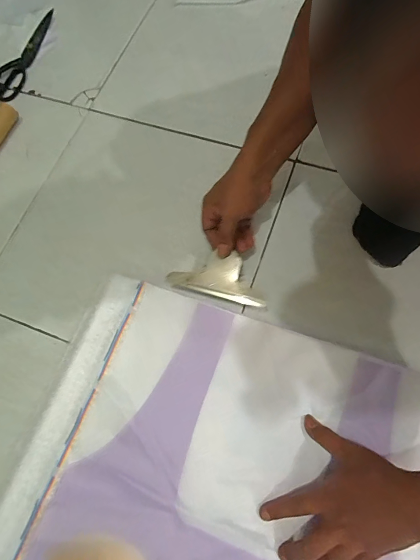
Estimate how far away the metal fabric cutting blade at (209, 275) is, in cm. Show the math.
Opposite edges: (165, 278), (265, 305)
True size ≈ 14.5 cm
Size in pixels = √((265 − 165)² + (305 − 278)²) = 104 px
Focal length ≈ 320 px
Depth = focal length × true size / size in pixels = 320 × 14.5 / 104 = 44.6 cm
